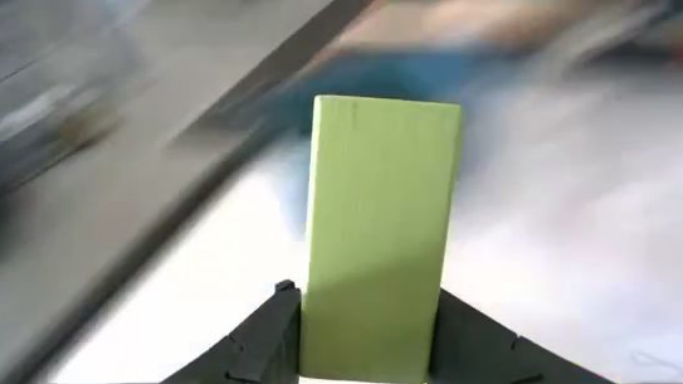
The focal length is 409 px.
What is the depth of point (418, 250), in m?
0.088
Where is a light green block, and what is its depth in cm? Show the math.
Pixel: (381, 232)
Edge pixels: (371, 381), (389, 98)
Size in pixels = √((389 - 371)² + (381 - 98)²) = 284 px
Real size ≈ 6.2 cm
Depth = focal length · real size / size in pixels = 409 · 6.2 / 284 = 8.9 cm
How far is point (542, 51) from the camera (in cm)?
53.7
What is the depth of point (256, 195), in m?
0.471
